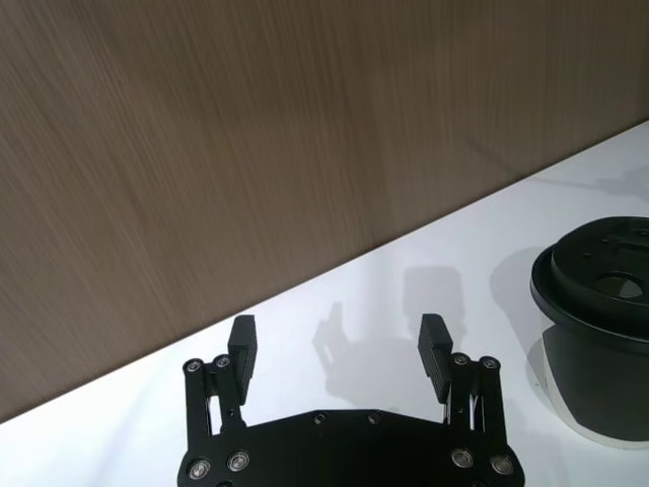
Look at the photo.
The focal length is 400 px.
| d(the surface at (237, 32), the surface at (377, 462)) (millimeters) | 311 |
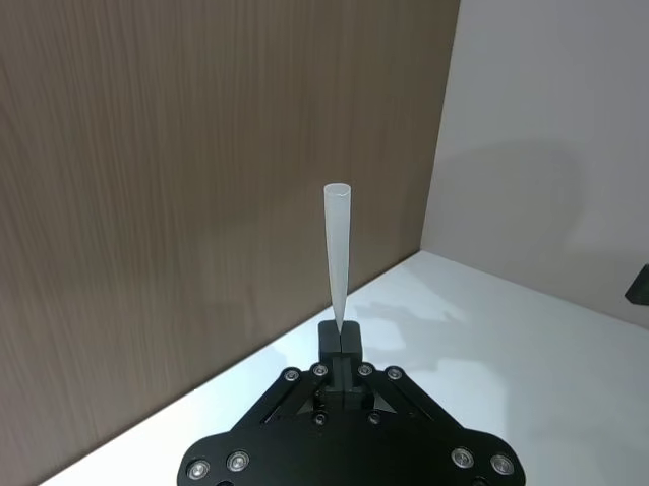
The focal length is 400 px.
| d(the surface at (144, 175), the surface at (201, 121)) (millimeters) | 73 |
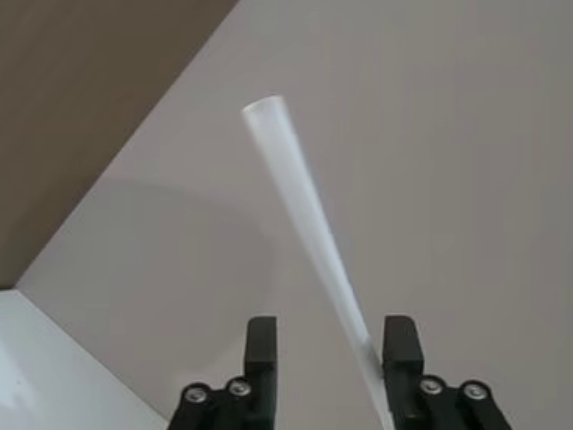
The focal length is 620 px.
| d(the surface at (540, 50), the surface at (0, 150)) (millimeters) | 538 |
